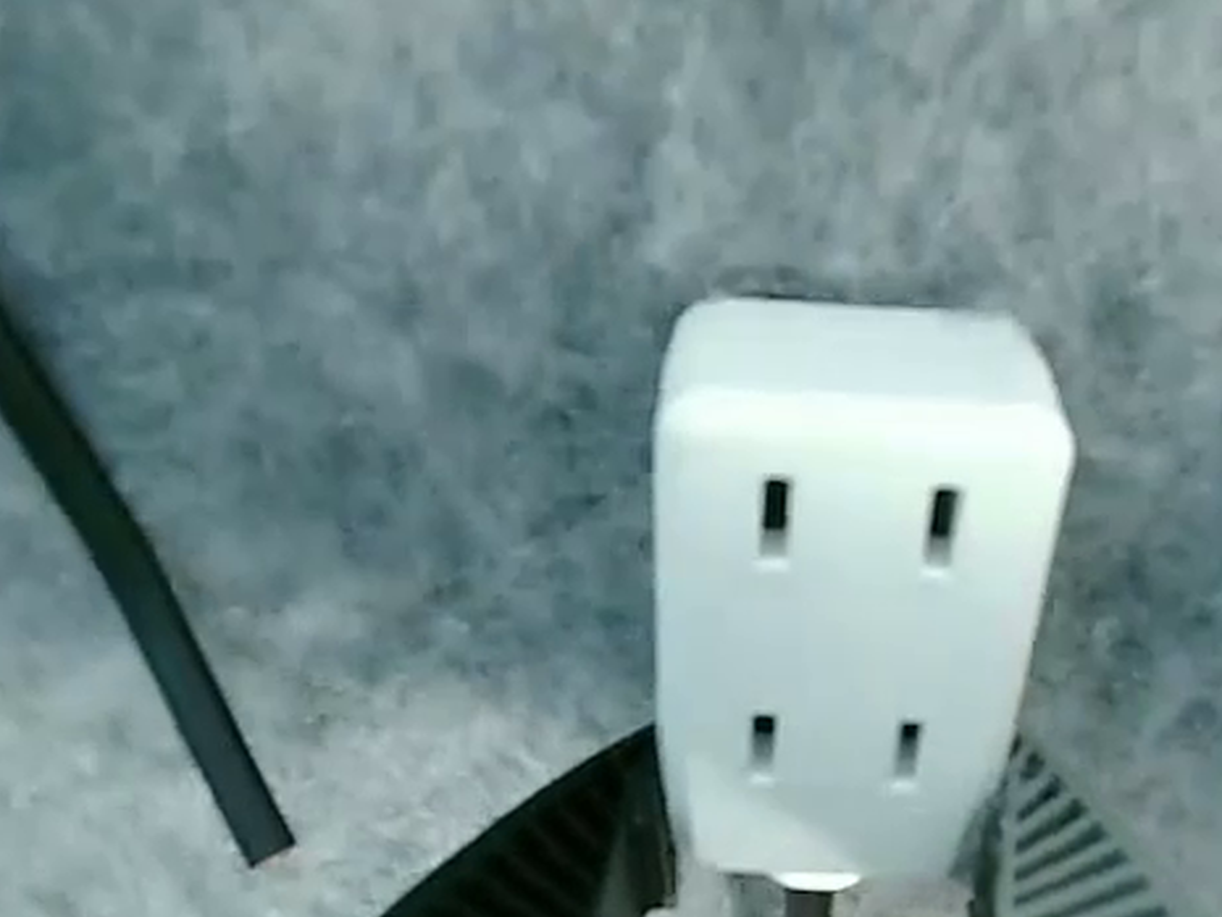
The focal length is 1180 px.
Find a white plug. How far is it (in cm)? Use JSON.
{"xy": [860, 461], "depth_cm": 9.9}
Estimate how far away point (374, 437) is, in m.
0.137
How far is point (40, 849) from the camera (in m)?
0.163
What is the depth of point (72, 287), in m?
0.133
